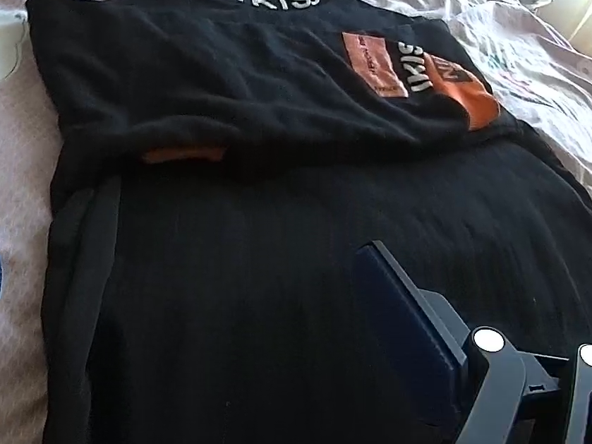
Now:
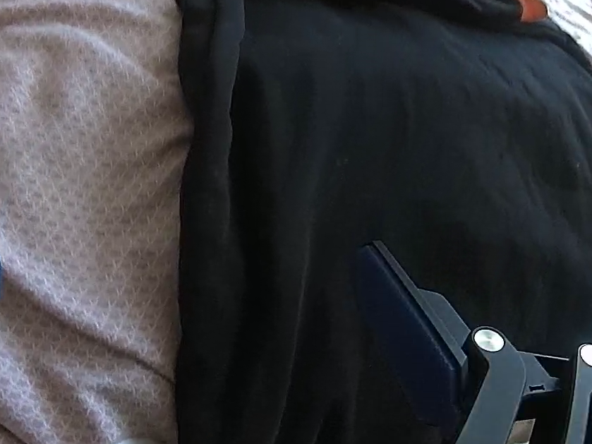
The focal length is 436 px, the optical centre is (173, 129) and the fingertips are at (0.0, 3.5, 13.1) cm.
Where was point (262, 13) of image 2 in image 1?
[140, 226]
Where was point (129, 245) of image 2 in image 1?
out of view
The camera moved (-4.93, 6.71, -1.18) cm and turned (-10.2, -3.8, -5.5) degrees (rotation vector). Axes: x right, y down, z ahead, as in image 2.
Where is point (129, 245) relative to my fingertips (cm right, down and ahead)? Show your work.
Same point in image 1: out of view, so can't triangulate
Depth ≈ 14.0 cm
Right of the camera = (x − centre x) × depth / focal length = (129 − 173) × 14.0 / 436 = -1.4 cm
Down from the camera = (y − centre y) × depth / focal length = (245 − 129) × 14.0 / 436 = 3.7 cm
From the fingertips = (right, down, depth) − fingertips = (-1.4, 3.7, 14.0) − (0.0, 3.5, 13.1) = (-1.4, 0.2, 0.9) cm
Between the fingers? maybe
